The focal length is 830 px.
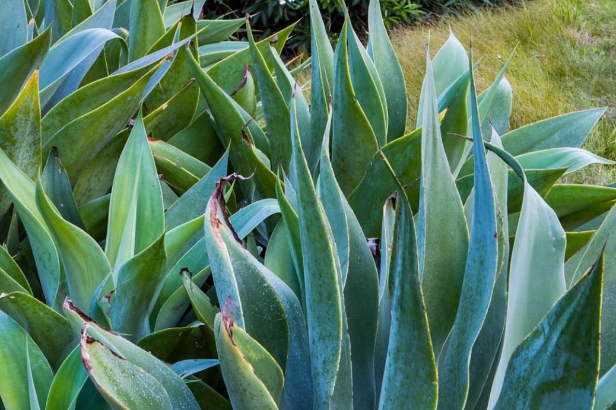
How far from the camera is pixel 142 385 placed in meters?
0.84

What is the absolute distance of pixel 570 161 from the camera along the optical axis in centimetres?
146

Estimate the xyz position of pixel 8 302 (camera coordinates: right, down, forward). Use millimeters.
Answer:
(-420, 137, 1187)

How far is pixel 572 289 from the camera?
71cm

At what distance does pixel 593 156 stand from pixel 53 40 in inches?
48.7

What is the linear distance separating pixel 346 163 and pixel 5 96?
24.7 inches

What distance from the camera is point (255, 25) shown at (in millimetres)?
5652

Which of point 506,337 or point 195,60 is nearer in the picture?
point 506,337

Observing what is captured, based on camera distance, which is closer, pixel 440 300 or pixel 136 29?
pixel 440 300

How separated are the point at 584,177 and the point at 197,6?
1.56m

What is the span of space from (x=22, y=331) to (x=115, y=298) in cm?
14

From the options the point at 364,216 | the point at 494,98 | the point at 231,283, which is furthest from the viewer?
the point at 494,98

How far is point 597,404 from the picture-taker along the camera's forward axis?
96cm

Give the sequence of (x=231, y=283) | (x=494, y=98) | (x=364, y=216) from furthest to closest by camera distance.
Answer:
(x=494, y=98) > (x=364, y=216) > (x=231, y=283)

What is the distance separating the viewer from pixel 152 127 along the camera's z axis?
1736 millimetres

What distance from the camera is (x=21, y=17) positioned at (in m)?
1.68

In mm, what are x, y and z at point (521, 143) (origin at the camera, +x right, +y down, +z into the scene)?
(437, -125, 1676)

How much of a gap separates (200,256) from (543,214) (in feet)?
1.75

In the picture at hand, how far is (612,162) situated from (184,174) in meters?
0.80

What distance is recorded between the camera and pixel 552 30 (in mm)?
4664

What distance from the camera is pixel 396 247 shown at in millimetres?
882

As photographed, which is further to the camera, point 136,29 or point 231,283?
point 136,29

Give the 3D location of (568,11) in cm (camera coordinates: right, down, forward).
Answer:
(156, -116, 486)
